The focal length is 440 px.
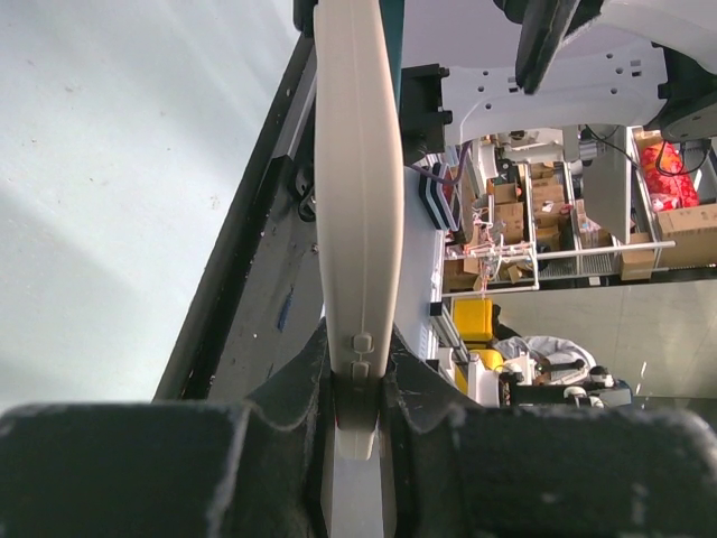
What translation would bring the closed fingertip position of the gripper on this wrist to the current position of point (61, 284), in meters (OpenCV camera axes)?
(-0.158, -0.012, 0.080)

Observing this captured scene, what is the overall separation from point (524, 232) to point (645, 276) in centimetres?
129.3

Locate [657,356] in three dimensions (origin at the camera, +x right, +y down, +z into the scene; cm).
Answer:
(319.6, 91.6, 470.0)

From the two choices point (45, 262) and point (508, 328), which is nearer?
point (45, 262)

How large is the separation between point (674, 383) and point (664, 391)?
0.144m

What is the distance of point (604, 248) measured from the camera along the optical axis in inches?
167.02

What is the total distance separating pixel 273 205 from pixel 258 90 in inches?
4.31

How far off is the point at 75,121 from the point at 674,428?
29.8 centimetres

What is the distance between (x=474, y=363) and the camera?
106.4 cm

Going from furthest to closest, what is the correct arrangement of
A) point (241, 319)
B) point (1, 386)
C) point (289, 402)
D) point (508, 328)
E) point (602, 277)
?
point (508, 328) > point (602, 277) > point (241, 319) > point (1, 386) > point (289, 402)

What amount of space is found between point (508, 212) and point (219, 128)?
432.5 cm

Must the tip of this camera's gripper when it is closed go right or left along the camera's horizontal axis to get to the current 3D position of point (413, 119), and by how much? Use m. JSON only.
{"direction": "right", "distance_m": 0.052}

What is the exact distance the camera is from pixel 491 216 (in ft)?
13.877

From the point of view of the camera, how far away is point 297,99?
1.577ft

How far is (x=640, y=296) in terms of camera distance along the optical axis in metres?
4.439

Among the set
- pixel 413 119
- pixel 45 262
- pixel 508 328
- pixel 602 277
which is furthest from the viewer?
pixel 508 328

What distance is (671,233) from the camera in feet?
13.263

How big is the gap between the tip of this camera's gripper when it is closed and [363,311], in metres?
0.074

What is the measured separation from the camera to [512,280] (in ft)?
14.630

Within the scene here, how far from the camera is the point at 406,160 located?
449 mm

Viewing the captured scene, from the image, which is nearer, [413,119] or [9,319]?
[9,319]

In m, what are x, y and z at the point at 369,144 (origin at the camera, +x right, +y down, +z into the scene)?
(0.001, -0.018, 0.062)

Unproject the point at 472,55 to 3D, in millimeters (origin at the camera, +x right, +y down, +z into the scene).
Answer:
(182, -359, 720)

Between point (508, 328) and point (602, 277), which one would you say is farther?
point (508, 328)

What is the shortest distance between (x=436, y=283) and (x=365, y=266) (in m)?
0.901

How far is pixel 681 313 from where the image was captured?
4.376m

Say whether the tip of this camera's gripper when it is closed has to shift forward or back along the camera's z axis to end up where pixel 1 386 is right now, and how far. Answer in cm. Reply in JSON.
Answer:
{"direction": "forward", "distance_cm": 5.2}
